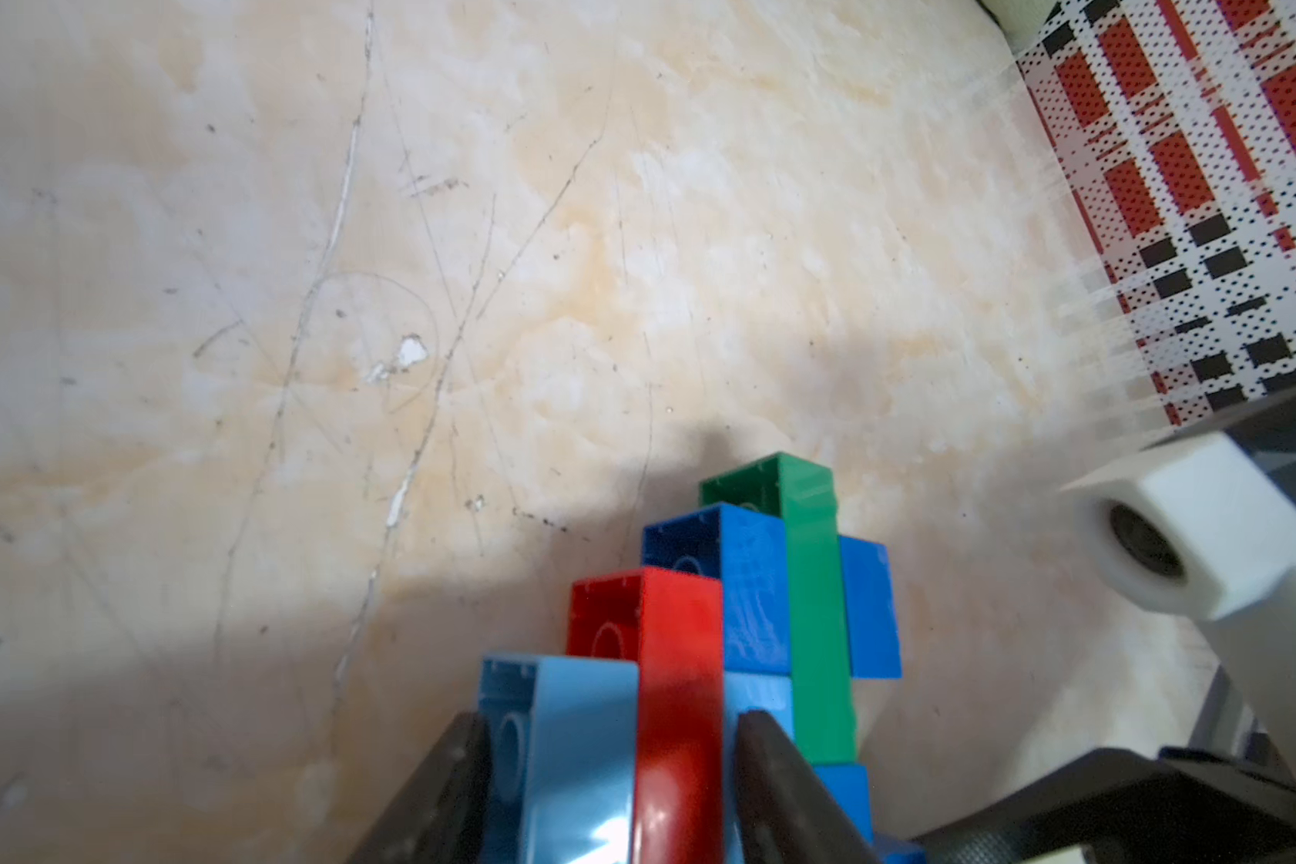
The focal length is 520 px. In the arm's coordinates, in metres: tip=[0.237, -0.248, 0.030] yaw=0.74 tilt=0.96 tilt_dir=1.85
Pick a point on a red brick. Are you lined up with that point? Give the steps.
Red brick: pixel (669, 653)
Spot straight below the gripper: (609, 740)
Gap right in the image ≈ 0.004 m
Gap up in the image ≈ 0.014 m
Image right, in the arm's axes = (cos(yaw), sin(yaw)) = (cos(0.74), sin(0.74)) = (0.738, 0.674)
Image up, in the arm's axes = (-sin(yaw), cos(yaw)) = (-0.674, 0.738)
Move = gap right × image right + gap up × image up = 0.004 × (0.738, 0.674) + 0.014 × (-0.674, 0.738) = (-0.006, 0.013) m
New position = tip + move = (0.237, -0.248) + (-0.006, 0.013) = (0.231, -0.235) m
Length of the move = √((-0.006)² + 0.013²) = 0.014 m
Lined up (within 0.02 m)? 0.014 < 0.02, so yes
